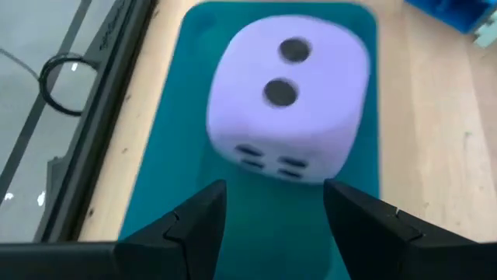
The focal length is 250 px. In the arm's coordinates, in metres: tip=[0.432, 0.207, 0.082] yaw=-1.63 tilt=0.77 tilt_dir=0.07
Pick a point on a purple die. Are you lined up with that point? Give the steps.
Purple die: at (286, 99)
Where the gripper would land if lowered straight down: (279, 213)
Offset right in the image ≈ 0.009 m
Offset up in the image ≈ 0.041 m
Image right, in the arm's axes = (cos(yaw), sin(yaw)) = (cos(-1.63), sin(-1.63)) = (-0.059, -0.998)
Image up, in the arm's axes = (-sin(yaw), cos(yaw)) = (0.998, -0.059)
Move = offset right × image right + offset up × image up = 0.009 × (-0.059, -0.998) + 0.041 × (0.998, -0.059) = (0.040, -0.011) m
Goal = tip + move = (0.432, 0.207) + (0.040, -0.011) = (0.472, 0.196) m
Length of the move = √(0.040² + (-0.011)²) = 0.041 m
Lined up (within 0.02 m)? 0.041 ≥ 0.02, so no
